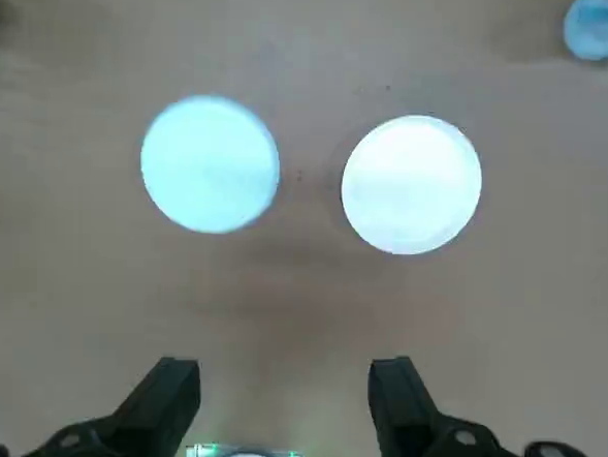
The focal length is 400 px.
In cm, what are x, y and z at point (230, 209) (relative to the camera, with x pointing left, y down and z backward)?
(9.6, -2.5, -52.8)

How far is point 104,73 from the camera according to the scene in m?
0.51

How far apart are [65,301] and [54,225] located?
0.12 m

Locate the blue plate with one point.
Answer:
[209, 165]

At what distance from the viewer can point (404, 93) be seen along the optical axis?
0.51m

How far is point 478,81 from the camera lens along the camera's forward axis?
1.644ft

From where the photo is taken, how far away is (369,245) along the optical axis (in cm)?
56.3

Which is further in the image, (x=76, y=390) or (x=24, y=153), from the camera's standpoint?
(x=76, y=390)

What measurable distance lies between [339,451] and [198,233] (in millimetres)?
446

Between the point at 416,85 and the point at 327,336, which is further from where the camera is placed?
the point at 327,336

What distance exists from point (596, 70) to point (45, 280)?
0.80 metres

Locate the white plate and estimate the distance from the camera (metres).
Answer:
[412,184], 0.536 metres

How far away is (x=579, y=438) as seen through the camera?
0.67 metres

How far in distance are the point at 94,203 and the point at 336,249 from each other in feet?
1.11

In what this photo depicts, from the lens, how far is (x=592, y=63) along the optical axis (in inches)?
19.39

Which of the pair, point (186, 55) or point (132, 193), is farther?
point (132, 193)

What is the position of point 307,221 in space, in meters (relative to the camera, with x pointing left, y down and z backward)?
(-0.005, -0.009, -0.556)

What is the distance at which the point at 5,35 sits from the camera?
495 mm

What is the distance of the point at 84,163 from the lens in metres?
0.54
